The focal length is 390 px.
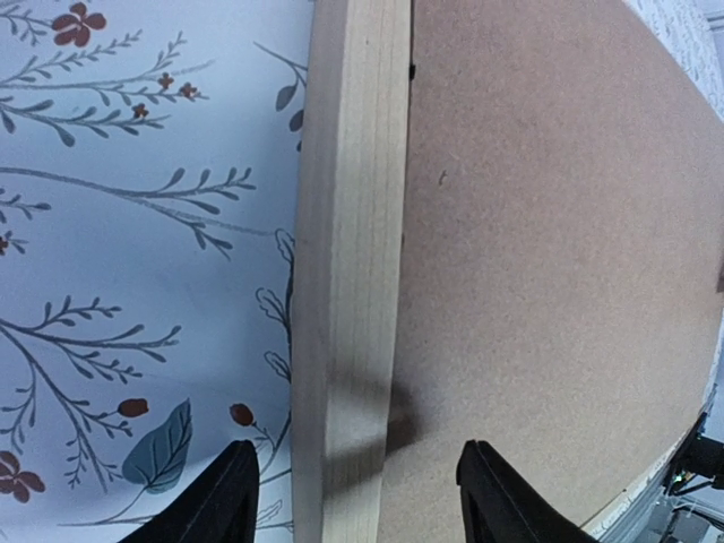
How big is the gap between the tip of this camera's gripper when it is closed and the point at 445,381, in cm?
3.7

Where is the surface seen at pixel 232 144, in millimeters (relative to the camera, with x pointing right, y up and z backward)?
(-33, 32, -93)

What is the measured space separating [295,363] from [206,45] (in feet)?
0.29

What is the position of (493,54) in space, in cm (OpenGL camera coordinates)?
(4.6, 7.2, -11.2)

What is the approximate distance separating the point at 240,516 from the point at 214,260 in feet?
0.22

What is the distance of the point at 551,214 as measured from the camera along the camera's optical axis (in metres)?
0.13

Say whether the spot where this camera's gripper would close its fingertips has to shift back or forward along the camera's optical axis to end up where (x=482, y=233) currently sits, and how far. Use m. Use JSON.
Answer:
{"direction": "forward", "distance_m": 0.021}

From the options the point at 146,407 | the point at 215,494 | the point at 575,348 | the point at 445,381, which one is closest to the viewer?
the point at 215,494

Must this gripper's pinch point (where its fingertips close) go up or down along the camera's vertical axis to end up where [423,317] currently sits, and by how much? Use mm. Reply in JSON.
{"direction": "up", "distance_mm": 37}

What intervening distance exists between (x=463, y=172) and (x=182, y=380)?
9.8 cm

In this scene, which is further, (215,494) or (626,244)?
(626,244)

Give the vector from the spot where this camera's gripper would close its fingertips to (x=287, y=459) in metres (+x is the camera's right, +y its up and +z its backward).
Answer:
(-0.022, -0.008, -0.015)

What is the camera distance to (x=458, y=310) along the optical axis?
0.11m

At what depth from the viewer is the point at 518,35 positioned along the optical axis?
11.7cm

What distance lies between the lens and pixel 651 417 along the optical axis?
0.22 m

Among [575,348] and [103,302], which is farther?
[575,348]

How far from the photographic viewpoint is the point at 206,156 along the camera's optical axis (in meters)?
0.09

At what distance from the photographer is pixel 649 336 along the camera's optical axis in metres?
0.19

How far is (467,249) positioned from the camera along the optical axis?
0.11 metres

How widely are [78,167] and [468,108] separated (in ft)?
0.36

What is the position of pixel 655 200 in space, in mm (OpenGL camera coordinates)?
(178, 39, -182)

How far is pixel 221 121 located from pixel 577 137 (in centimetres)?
13.5

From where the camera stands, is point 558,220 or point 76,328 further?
point 558,220

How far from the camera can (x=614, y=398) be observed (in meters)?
0.18

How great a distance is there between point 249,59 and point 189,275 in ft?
0.20

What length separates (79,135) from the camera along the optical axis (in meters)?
0.07

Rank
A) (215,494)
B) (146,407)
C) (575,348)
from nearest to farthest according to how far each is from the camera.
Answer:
(215,494)
(146,407)
(575,348)
